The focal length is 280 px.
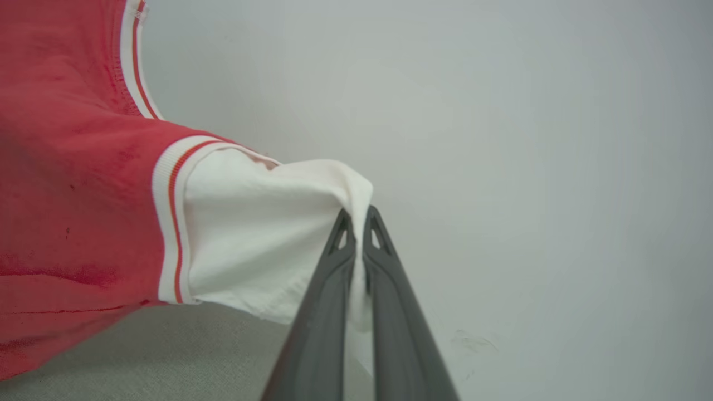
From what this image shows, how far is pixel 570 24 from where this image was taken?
29.9 cm

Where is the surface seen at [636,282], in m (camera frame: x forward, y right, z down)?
(0.414, 0.453, 0.135)

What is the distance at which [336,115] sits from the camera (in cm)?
46.0

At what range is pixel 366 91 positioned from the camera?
0.429 metres

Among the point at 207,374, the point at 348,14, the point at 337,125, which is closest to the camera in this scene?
the point at 207,374

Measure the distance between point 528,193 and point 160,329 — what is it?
0.551m

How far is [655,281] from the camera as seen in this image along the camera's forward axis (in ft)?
1.340

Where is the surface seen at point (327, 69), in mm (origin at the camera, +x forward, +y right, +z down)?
(434, -45, -207)

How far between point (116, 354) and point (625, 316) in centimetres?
75.6

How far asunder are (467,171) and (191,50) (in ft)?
1.760

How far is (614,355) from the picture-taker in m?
0.485

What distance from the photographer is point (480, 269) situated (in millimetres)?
496

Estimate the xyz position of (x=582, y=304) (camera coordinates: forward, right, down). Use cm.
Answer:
(46.4, 40.0, 18.7)

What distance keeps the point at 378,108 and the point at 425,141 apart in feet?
0.302

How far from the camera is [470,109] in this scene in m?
0.395

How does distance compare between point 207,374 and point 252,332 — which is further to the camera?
point 252,332

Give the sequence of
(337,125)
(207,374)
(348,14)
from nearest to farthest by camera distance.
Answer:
(207,374), (348,14), (337,125)

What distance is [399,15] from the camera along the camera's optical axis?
373 mm

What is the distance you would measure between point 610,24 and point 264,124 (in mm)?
508

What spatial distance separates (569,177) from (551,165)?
0.108 ft

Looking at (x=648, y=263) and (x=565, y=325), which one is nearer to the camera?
(x=648, y=263)

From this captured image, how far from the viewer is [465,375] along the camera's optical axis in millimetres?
618

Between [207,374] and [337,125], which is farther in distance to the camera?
[337,125]
